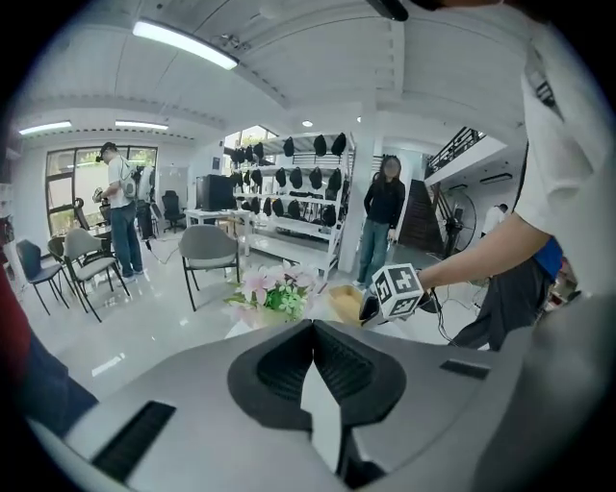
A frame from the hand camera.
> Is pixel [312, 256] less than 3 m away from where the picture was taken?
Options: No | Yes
Yes
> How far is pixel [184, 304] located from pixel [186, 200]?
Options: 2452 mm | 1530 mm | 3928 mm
3928 mm
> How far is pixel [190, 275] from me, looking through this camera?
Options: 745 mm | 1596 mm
1596 mm
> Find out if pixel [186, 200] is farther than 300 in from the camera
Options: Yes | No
No
